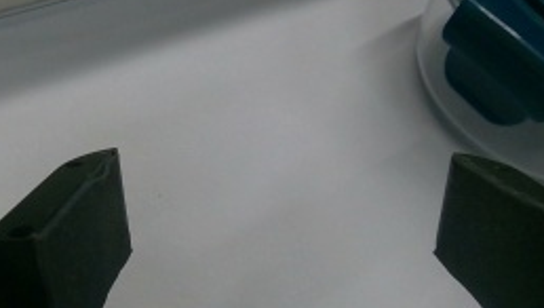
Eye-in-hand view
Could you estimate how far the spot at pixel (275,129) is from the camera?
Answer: approx. 7.9 in
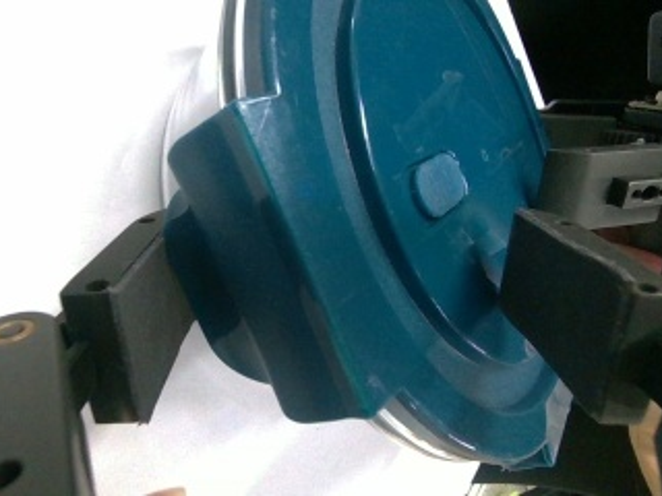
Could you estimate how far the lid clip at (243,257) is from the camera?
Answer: approx. 2.6 in
